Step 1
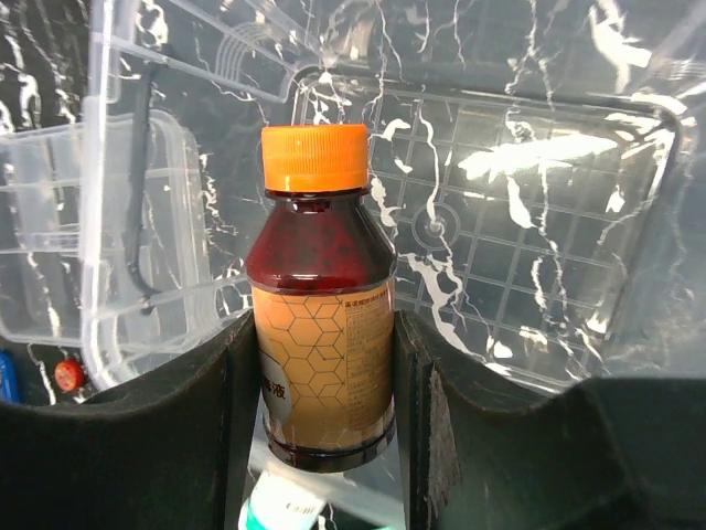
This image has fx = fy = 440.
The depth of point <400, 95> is 0.231 m.
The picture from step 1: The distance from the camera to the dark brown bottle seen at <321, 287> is 0.111 m.
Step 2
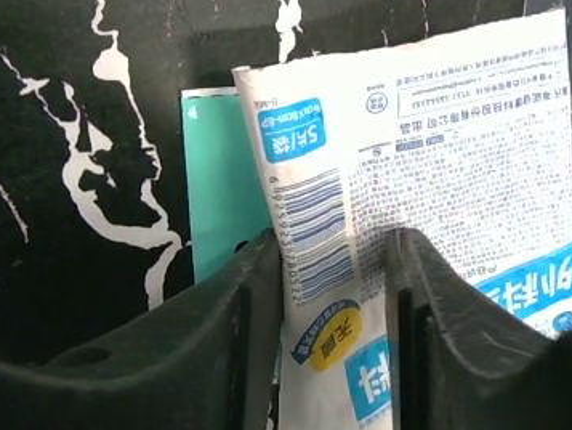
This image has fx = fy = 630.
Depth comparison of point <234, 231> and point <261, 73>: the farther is point <234, 231>.
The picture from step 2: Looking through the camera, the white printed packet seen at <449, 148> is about 0.142 m away.
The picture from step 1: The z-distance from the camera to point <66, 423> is 0.042 m.
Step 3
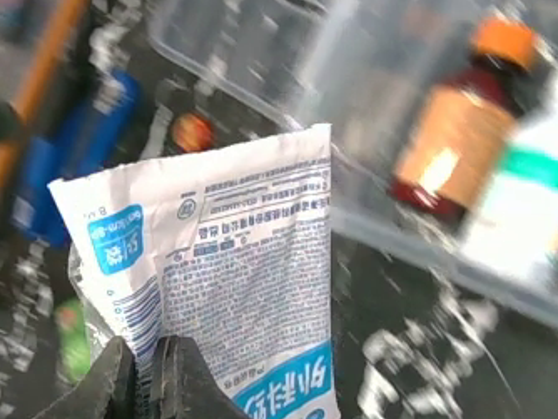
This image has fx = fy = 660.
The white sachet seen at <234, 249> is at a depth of 0.160 m.
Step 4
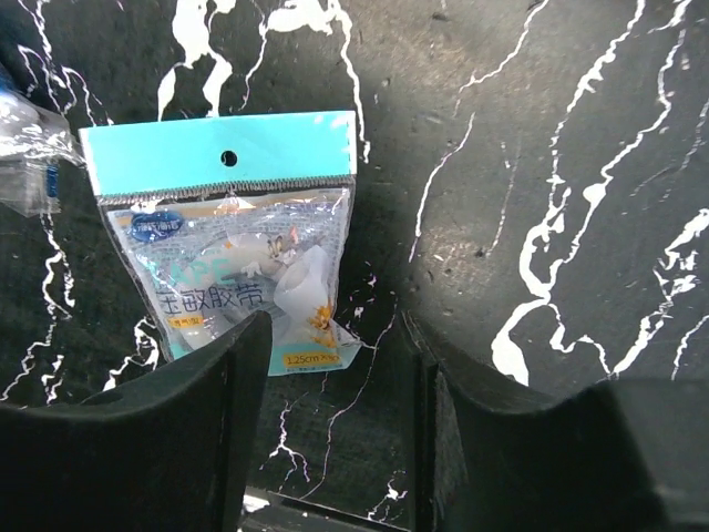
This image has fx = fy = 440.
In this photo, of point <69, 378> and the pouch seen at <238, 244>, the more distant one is point <69, 378>.
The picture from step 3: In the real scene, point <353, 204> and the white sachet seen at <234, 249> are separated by 0.253 m, point to point.
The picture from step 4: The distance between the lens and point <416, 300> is 0.165 m.
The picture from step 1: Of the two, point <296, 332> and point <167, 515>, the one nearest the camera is point <167, 515>.
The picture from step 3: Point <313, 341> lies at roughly 0.189 m from the camera.
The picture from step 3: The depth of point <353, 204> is 0.408 m.
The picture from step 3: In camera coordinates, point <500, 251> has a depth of 0.316 m.
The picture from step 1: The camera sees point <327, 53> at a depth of 0.242 m.
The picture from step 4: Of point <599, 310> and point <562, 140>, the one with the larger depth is point <599, 310>.
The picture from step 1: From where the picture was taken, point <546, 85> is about 0.207 m away.
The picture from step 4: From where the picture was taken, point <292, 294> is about 0.145 m away.
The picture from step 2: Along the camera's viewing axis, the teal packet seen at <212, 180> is 0.146 m out.
